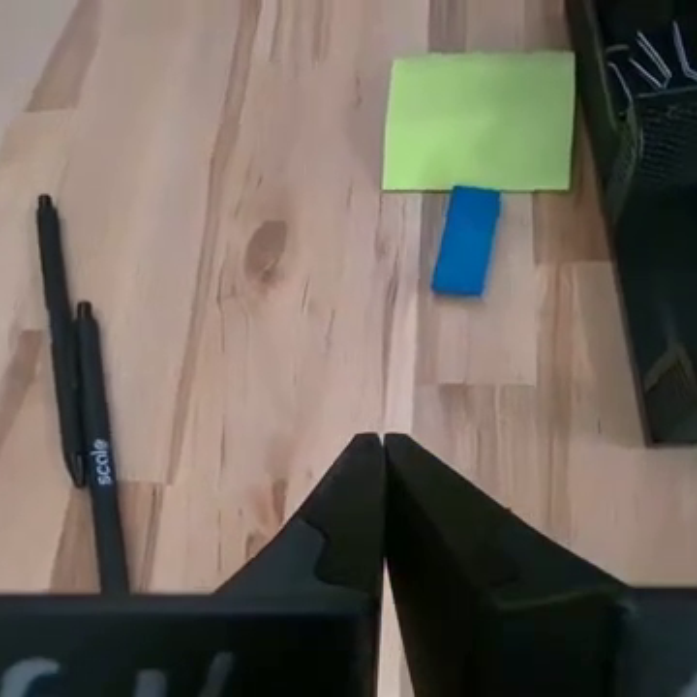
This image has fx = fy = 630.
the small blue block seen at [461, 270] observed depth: 239 mm
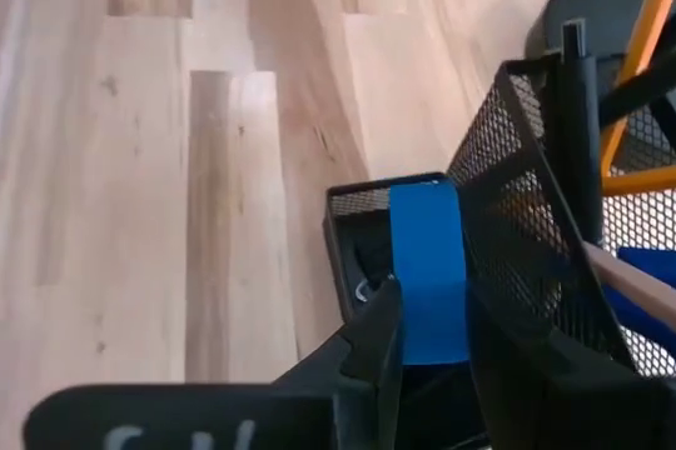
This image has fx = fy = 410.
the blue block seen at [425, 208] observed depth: 110 mm
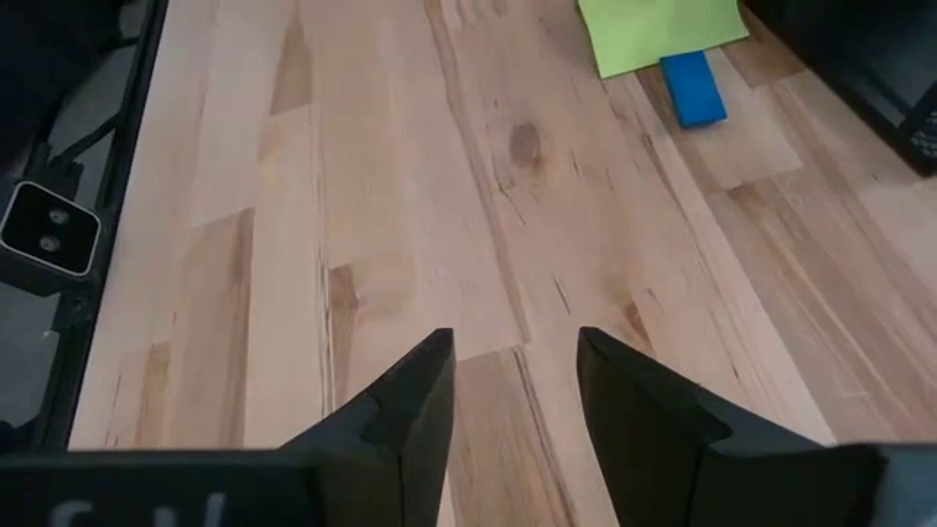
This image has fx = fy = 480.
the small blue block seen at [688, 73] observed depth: 229 mm
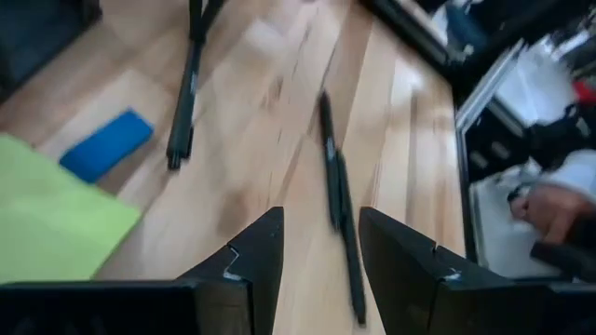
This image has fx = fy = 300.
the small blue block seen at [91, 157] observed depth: 162 mm
